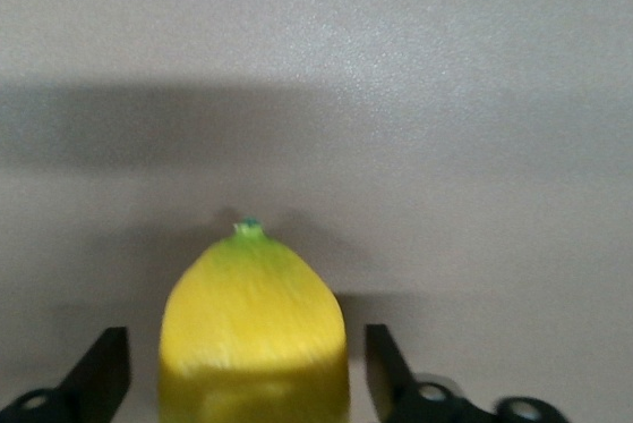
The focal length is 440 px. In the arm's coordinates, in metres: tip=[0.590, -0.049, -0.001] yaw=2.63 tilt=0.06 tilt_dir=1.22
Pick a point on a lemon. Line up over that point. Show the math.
Lemon: at (253, 348)
Where the gripper would land: (248, 335)
Error right in the image ≈ 0.004 m
Error up in the image ≈ 0.023 m, ignoring height (the point only appears below the landing spot because of the viewpoint)
Image right, in the arm's axes = (cos(yaw), sin(yaw)) = (cos(2.63), sin(2.63)) = (-0.872, 0.490)
Image up, in the arm's axes = (-sin(yaw), cos(yaw)) = (-0.490, -0.872)
Move = error right × image right + error up × image up = 0.004 × (-0.872, 0.490) + 0.023 × (-0.490, -0.872) = (-0.015, -0.018) m
Target = tip + move = (0.590, -0.049) + (-0.015, -0.018) = (0.575, -0.067) m
Distance to move = √((-0.015)² + (-0.018)²) = 0.023 m
Lined up already (within 0.02 m)? 0.023 ≥ 0.02, so no
